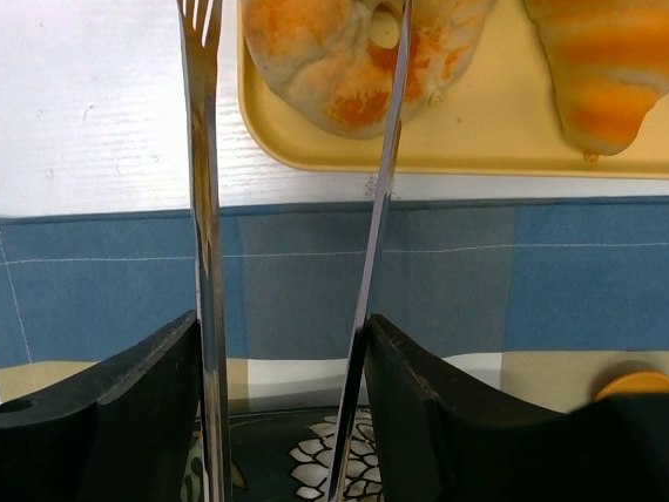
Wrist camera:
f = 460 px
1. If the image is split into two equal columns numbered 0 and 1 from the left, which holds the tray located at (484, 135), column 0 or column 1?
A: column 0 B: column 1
B
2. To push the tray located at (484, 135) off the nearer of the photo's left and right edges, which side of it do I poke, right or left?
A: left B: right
A
